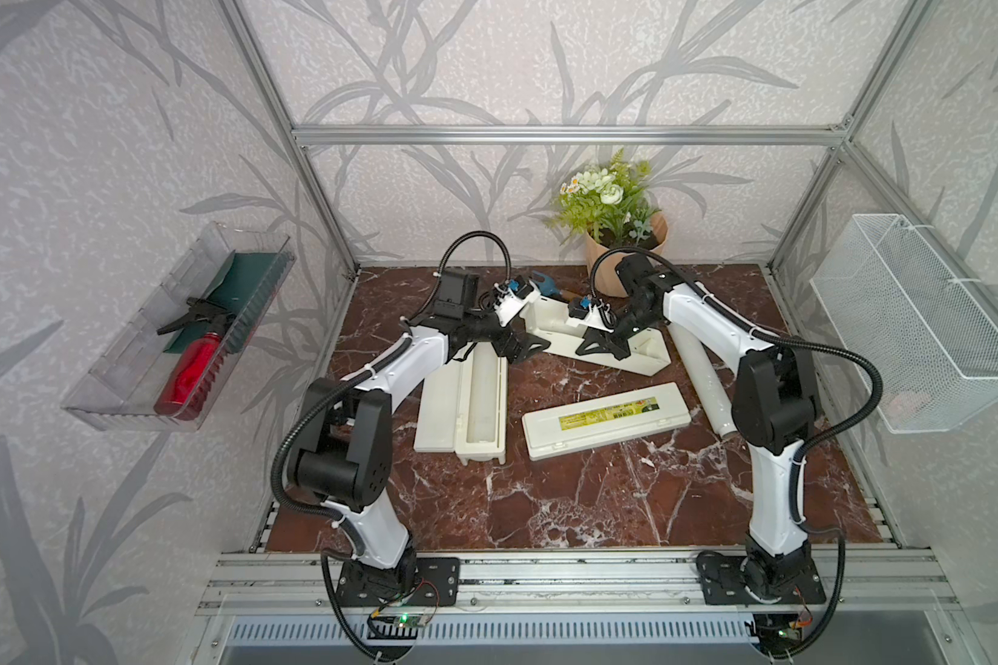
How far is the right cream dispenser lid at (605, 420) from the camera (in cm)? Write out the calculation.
Endpoints: (600, 398), (610, 442)
Physical span ≈ 9.2 cm
Span in pixels = √((610 - 600)² + (442 - 398)²) = 45 px
Focal length ≈ 450 px
Distance from the camera = focal length · physical span / span in pixels = 450 · 9.2 / 45 = 92.0 cm
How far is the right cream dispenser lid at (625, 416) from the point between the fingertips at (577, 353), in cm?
16.5
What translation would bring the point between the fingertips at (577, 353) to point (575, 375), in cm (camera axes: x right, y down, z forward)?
0.4, 6.4, 11.4
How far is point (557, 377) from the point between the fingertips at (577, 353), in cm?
13.6
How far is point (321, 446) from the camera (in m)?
0.479
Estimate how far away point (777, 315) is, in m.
1.131
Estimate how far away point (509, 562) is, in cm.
78.1
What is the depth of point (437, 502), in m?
0.840
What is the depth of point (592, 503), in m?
0.837
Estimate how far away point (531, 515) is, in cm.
82.5
